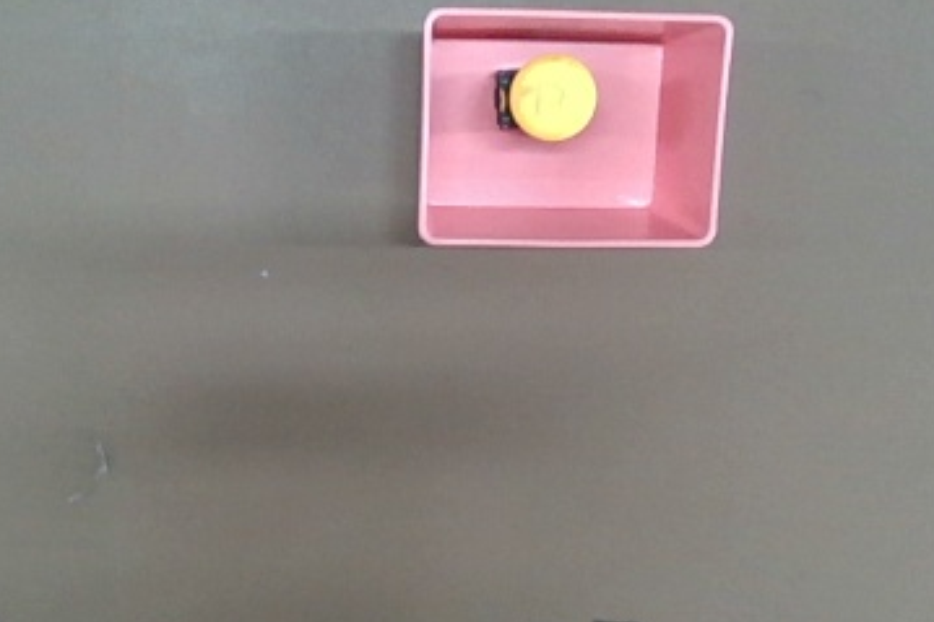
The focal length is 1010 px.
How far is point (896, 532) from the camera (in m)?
0.605
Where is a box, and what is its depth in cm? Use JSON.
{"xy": [701, 160], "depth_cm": 49.4}
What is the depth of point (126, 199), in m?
0.533
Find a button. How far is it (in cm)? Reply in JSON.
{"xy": [552, 100], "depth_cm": 45.4}
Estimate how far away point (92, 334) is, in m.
0.547
